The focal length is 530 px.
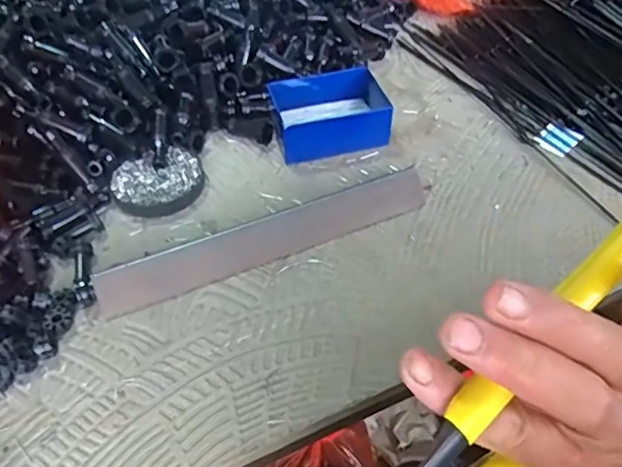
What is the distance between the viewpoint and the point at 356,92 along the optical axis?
56.7 centimetres

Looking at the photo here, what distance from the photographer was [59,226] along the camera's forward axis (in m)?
0.453

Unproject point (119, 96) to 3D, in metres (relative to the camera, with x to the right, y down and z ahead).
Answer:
(-0.188, -0.135, 0.525)

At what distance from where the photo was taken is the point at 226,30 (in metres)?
0.613

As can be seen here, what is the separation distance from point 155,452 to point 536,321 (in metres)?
0.270

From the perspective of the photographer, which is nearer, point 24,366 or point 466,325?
point 466,325

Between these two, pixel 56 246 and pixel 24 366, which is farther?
pixel 56 246

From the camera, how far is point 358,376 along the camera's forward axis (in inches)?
14.67

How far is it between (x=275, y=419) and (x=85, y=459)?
0.400 ft

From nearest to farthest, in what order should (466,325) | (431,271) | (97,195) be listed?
(466,325), (431,271), (97,195)

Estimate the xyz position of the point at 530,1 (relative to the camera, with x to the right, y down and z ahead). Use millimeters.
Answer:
(271, -288, 661)

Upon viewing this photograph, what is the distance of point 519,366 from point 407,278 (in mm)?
270

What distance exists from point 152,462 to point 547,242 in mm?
351

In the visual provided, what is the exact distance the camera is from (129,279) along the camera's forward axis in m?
0.408

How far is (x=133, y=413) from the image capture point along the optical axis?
0.358 meters

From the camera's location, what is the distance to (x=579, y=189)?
0.495m

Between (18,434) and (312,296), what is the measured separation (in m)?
0.221

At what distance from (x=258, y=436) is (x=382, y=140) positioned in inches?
12.25

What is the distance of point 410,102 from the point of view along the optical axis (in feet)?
1.981

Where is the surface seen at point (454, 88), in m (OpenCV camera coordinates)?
(0.165, -0.167, 0.614)

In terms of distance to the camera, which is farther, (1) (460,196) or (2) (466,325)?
(1) (460,196)

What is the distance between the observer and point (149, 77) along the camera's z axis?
53.2 centimetres

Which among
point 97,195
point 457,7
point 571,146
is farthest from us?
point 457,7
